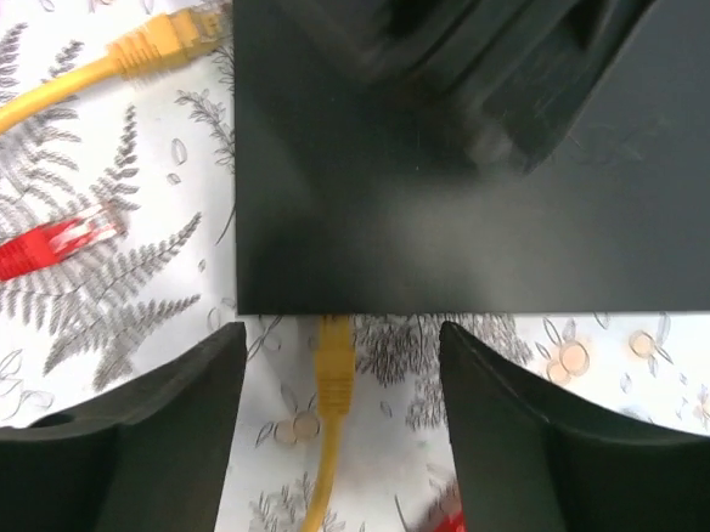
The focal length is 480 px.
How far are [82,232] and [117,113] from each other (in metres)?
0.042

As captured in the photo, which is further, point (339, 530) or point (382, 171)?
point (339, 530)

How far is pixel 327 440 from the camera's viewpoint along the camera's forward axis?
0.151 m

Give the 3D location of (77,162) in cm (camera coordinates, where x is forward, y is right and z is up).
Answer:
(16.2, -9.6, 3.6)

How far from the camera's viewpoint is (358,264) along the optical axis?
0.138 metres

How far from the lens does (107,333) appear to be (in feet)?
0.538

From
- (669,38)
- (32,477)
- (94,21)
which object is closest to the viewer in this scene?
(32,477)

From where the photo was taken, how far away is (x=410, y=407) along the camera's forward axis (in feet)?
0.544

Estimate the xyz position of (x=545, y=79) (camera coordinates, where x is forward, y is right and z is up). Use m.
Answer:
(0.083, 0.033, 0.032)

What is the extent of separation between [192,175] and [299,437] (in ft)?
0.322

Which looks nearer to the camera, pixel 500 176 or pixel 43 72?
pixel 500 176

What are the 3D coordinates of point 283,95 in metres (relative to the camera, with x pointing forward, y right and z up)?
(0.136, -0.020, 0.049)

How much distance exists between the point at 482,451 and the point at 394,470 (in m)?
0.073

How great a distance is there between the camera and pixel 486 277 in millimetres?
139

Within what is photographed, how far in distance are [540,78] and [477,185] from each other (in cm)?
5.7

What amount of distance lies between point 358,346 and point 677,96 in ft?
0.401

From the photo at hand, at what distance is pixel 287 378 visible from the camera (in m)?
0.165

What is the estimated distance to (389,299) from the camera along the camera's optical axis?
0.139 metres

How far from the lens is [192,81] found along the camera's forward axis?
16.1 cm

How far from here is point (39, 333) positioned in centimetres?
16.4

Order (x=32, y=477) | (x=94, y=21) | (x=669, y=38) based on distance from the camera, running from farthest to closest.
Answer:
(x=94, y=21)
(x=669, y=38)
(x=32, y=477)

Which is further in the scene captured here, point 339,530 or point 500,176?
point 339,530
